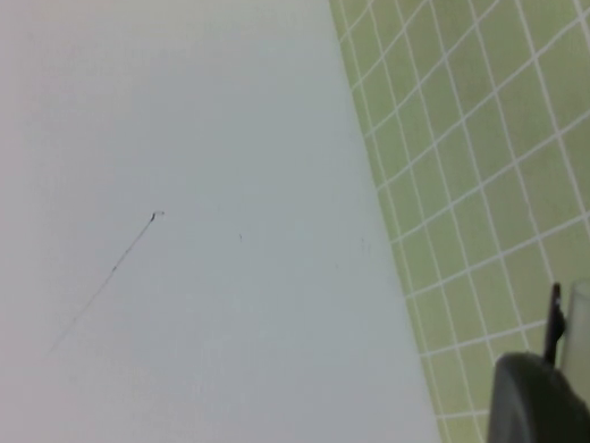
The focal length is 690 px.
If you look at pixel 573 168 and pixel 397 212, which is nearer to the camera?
pixel 573 168

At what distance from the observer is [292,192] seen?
571 mm

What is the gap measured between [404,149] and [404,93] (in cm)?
4.3

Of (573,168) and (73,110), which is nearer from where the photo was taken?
(573,168)

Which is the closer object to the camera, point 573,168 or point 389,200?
point 573,168

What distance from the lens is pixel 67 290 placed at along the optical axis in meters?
0.48

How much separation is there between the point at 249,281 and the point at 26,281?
158 mm

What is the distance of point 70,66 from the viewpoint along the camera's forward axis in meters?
0.54

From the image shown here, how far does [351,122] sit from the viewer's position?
2.013 ft

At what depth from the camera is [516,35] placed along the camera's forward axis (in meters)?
0.40

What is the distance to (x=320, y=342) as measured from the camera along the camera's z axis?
53.6 centimetres

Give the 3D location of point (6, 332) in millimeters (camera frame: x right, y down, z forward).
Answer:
(-191, 73, 461)

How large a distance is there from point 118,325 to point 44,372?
5.6 centimetres

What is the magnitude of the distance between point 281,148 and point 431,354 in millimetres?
209

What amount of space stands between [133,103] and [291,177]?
0.14 meters

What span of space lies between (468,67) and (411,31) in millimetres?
75

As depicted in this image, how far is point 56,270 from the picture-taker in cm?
48.5

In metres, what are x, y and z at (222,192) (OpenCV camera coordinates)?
(-0.057, -0.023, 0.549)

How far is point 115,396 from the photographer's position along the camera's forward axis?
0.47 m

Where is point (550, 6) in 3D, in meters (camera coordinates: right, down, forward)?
(0.137, -0.115, 0.371)

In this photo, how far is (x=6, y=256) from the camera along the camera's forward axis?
476 millimetres
